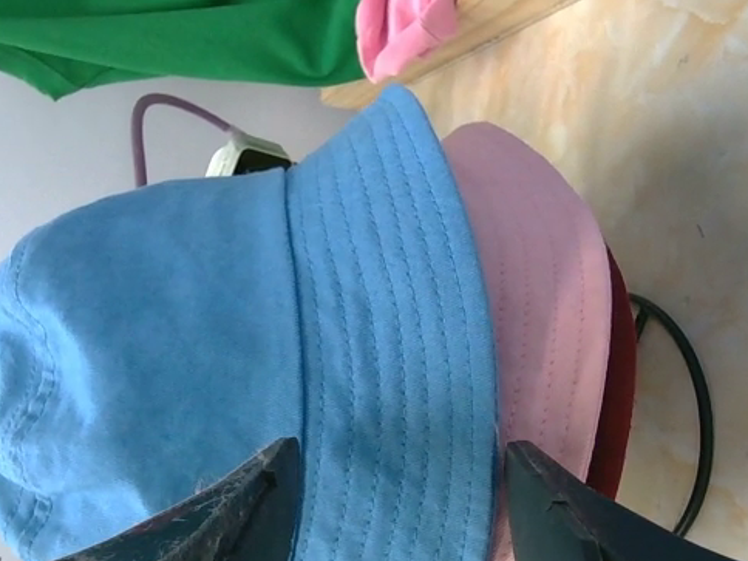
- Would the blue hat @ <183, 323> survive a crop that discards everything to the right of the gripper?
A) yes
B) no
- A) yes
- Looking at this photo directly, which side of the picture is the blue hat @ <183, 323> on, right or left?
A) right
B) left
- B) left
